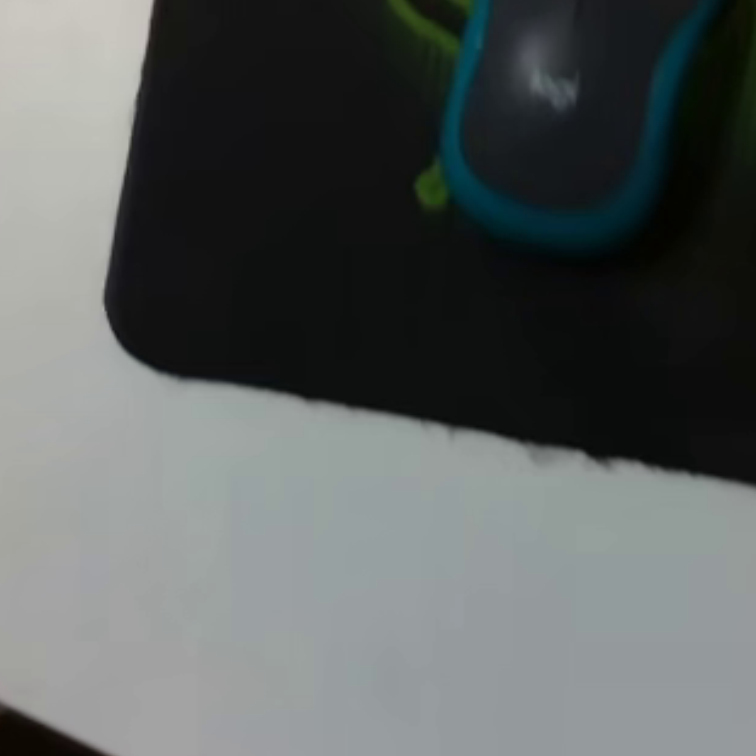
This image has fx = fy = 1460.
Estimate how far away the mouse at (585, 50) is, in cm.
34.2
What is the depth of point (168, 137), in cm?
39.4
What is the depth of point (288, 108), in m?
0.387
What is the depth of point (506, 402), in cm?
37.8
